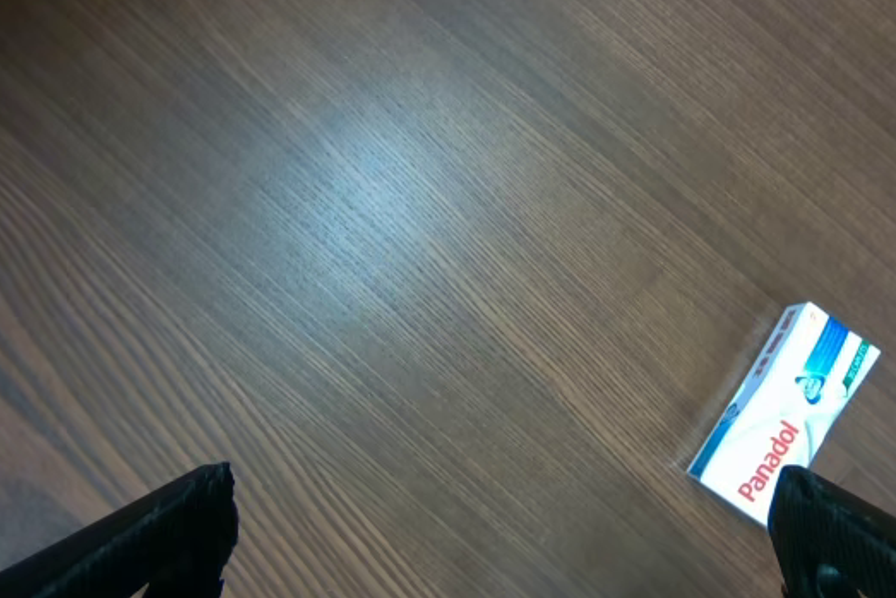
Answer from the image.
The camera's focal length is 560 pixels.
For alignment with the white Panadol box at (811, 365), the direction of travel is right.
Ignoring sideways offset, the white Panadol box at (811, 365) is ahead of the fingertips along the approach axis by 190 mm.
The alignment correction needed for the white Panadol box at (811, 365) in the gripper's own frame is 171 mm right and 98 mm down.
